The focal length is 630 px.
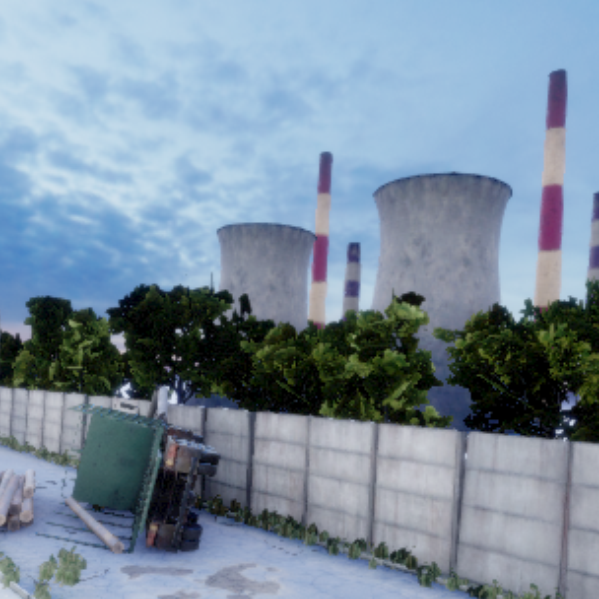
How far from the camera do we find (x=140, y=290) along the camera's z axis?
33412mm

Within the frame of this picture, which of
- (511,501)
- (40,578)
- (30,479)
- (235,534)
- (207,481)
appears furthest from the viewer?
(207,481)

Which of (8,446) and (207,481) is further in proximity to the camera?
(8,446)

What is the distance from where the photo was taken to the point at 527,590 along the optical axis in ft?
47.2

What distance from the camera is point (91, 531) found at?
16.7m

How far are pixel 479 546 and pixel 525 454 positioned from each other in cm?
260

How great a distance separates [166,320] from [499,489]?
65.1 ft

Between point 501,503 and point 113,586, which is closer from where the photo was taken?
point 113,586

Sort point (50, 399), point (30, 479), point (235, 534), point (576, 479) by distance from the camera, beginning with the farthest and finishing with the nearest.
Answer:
point (50, 399) > point (30, 479) > point (235, 534) > point (576, 479)

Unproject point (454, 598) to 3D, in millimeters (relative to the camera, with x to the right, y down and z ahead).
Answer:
(3513, 6917, 14003)

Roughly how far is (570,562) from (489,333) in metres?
7.36

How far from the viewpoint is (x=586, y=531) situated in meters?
13.7

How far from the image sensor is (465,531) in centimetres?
1583

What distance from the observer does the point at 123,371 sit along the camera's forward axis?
44123 mm

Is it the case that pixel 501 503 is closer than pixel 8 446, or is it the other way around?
pixel 501 503

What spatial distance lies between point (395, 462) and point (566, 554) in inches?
199

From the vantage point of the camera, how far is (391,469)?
58.1ft

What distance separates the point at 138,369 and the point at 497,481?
23367 millimetres

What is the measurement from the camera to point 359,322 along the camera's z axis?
2093 centimetres

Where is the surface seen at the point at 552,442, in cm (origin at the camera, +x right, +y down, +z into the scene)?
(584, 345, 1489)

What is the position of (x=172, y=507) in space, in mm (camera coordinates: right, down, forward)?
(-3428, 5641, 16075)

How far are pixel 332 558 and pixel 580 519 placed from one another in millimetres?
6373

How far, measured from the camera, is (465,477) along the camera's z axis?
16.2 metres
